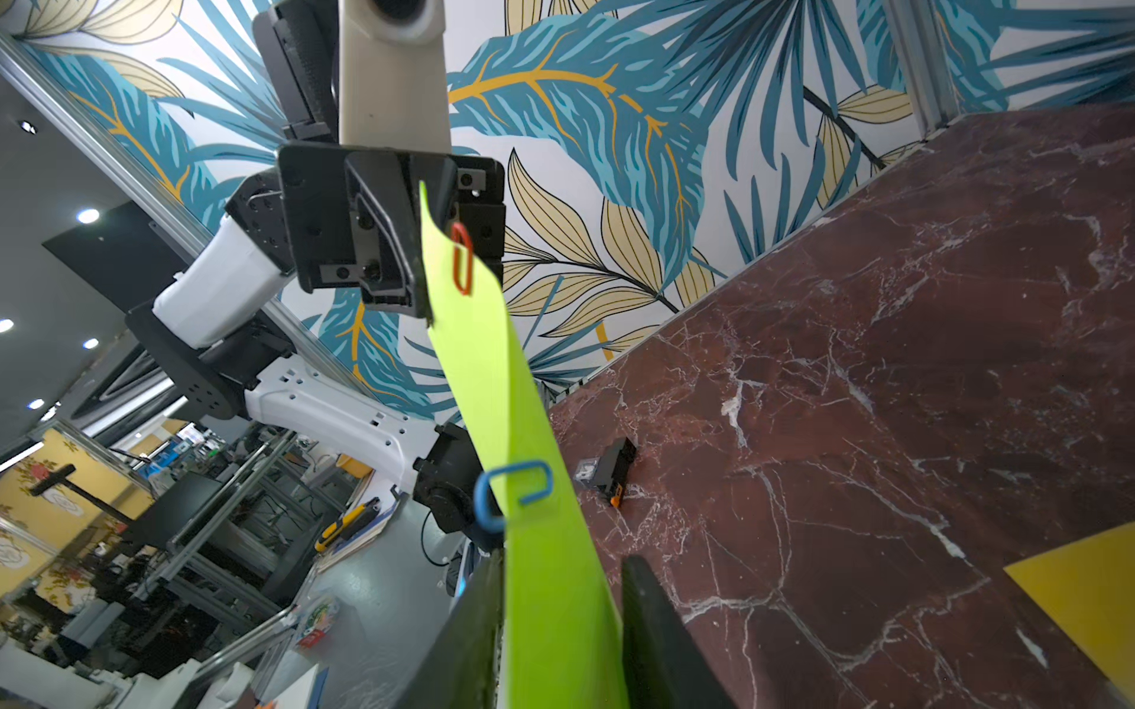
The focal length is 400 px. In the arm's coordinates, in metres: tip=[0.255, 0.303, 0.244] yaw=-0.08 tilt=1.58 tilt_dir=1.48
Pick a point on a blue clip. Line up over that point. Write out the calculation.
Blue clip: pixel (515, 491)
Spot straight below the gripper: below the image
Gap right in the image ≈ 0.008 m
Gap up in the image ≈ -0.004 m
Image right, in the arm's axes = (cos(yaw), sin(yaw)) = (cos(-0.08), sin(-0.08)) = (0.997, -0.080)
Image up, in the arm's axes = (-sin(yaw), cos(yaw)) = (0.080, 0.997)
Move = gap right × image right + gap up × image up = 0.008 × (0.997, -0.080) + (-0.004) × (0.080, 0.997) = (0.008, -0.005) m
Target = tip + move = (0.255, 0.303) + (0.008, -0.005) = (0.263, 0.298) m
Distance to move = √(0.008² + (-0.005)²) = 0.009 m
Lined up before moving (within 0.02 m)? 0.009 < 0.02, so yes
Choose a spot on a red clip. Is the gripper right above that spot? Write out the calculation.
Red clip: pixel (461, 257)
Spot straight below the gripper: below the image
Gap right in the image ≈ 0.013 m
Gap up in the image ≈ 0.040 m
Image right, in the arm's axes = (cos(yaw), sin(yaw)) = (cos(-0.08), sin(-0.08)) = (0.997, -0.080)
Image up, in the arm's axes = (-sin(yaw), cos(yaw)) = (0.080, 0.997)
Move = gap right × image right + gap up × image up = 0.013 × (0.997, -0.080) + 0.040 × (0.080, 0.997) = (0.016, 0.039) m
Target = tip + move = (0.255, 0.303) + (0.016, 0.039) = (0.271, 0.342) m
Distance to move = √(0.016² + 0.039²) = 0.042 m
Lined up (within 0.02 m)? 0.042 ≥ 0.02, so no
